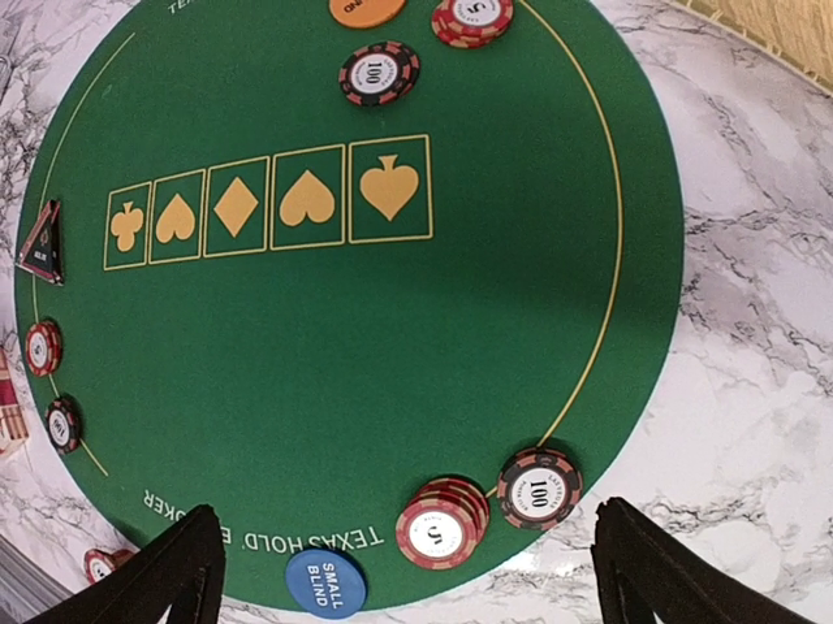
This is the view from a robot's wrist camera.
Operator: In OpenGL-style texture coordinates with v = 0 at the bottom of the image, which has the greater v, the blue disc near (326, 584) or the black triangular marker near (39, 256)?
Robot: the black triangular marker
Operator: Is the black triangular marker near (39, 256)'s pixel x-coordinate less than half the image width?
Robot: yes
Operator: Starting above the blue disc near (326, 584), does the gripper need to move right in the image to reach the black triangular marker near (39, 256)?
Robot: no
